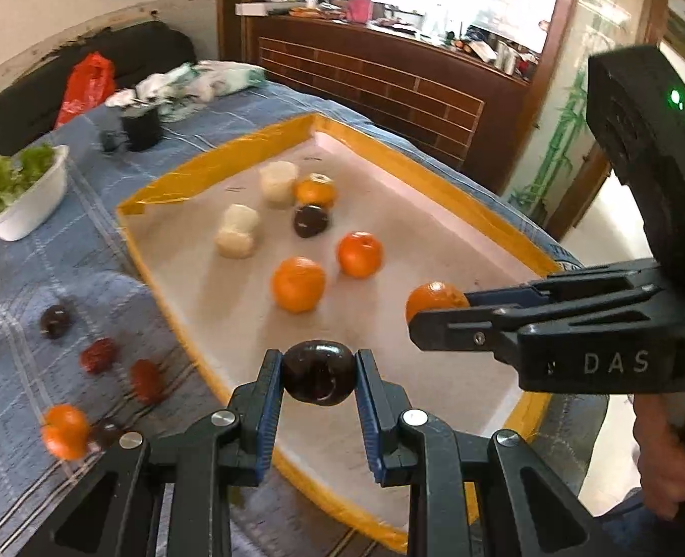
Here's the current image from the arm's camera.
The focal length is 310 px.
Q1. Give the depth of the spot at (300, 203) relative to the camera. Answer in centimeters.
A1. 25.7 cm

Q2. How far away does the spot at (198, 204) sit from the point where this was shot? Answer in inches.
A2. 10.2 in

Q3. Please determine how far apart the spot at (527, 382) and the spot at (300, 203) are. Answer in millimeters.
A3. 223 mm

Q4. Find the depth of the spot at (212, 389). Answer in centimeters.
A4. 17.4 cm

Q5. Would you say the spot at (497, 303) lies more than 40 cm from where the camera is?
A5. Nope

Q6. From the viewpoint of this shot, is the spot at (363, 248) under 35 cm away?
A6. Yep

